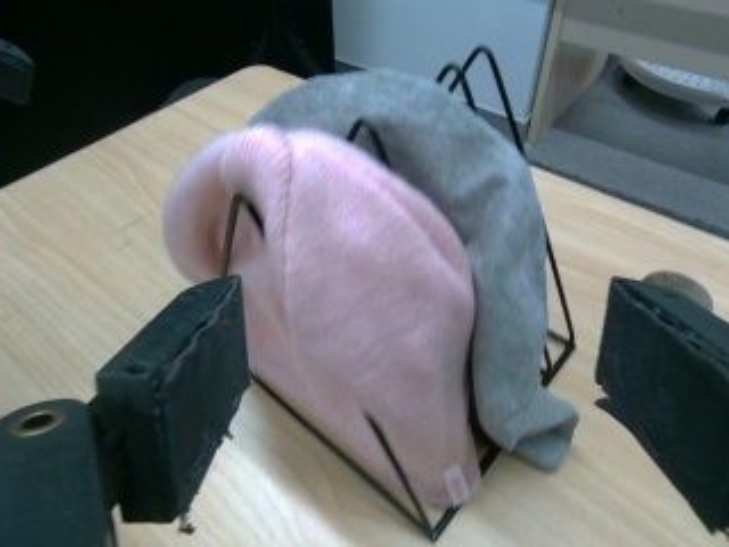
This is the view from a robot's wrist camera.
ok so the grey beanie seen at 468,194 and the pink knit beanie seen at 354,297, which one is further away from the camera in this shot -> The grey beanie.
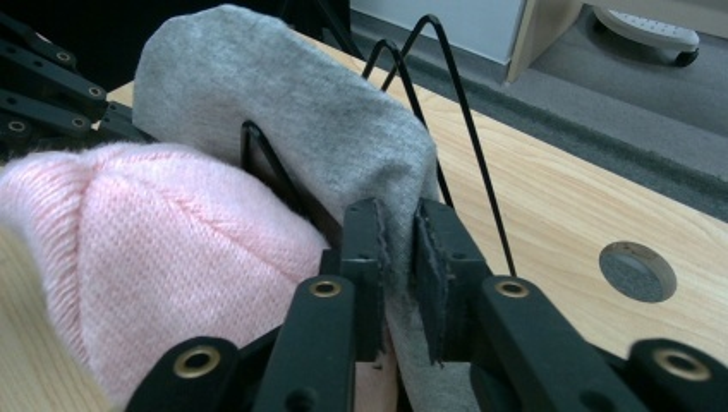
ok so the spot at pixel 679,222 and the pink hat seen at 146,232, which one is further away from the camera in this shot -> The spot at pixel 679,222.
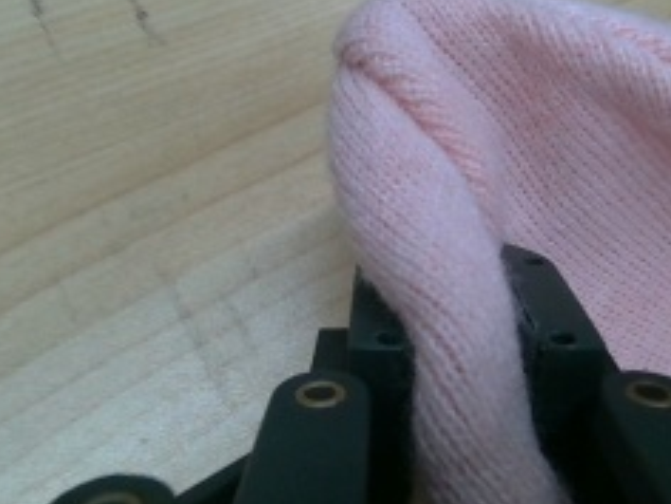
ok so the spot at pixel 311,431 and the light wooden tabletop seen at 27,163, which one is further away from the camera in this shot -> The light wooden tabletop seen at 27,163.
